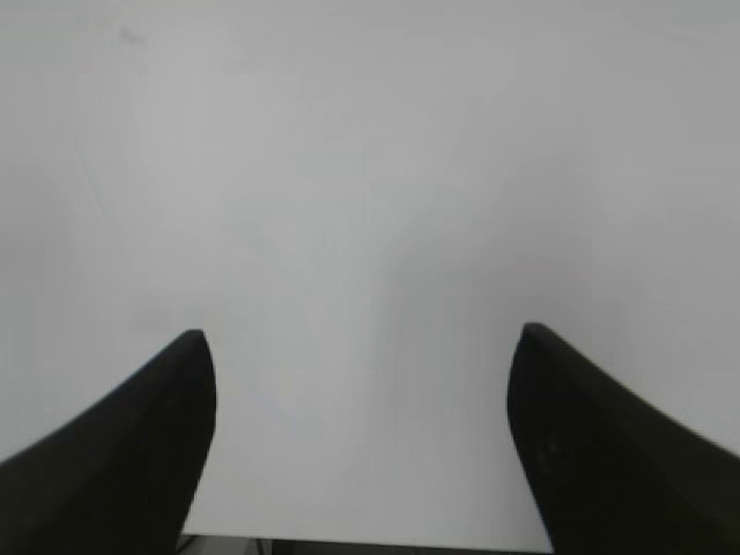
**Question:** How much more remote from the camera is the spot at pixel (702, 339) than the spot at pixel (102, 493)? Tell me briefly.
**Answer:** By about 0.288 meters.

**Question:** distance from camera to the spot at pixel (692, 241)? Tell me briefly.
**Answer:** Roughly 0.344 meters.

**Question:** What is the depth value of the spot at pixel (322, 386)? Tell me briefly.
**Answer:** About 0.342 meters.

